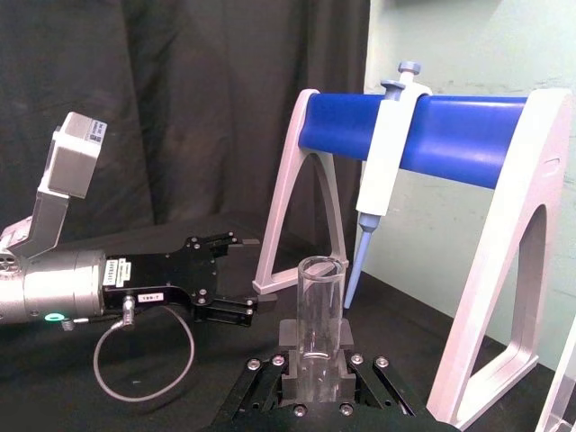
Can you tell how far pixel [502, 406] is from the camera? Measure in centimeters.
Pixel [502, 406] sits about 33.5 centimeters away.
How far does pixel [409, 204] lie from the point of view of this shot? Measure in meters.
That's 0.852 meters.
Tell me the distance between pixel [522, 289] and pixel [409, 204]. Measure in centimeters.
It's about 53.5 centimeters.
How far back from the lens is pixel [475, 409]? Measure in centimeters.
It's about 31.9 centimeters away.
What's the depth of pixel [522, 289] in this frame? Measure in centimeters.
Pixel [522, 289] sits about 33.1 centimeters away.
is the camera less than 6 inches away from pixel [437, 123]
No
